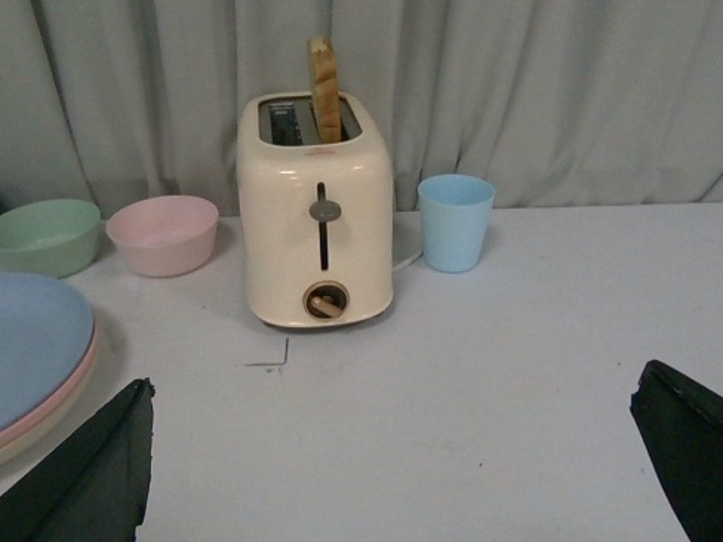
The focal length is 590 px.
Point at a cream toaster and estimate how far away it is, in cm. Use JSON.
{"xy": [316, 202], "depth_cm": 44.9}
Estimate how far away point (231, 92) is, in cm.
62.3
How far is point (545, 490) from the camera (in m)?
0.387
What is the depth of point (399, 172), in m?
0.687
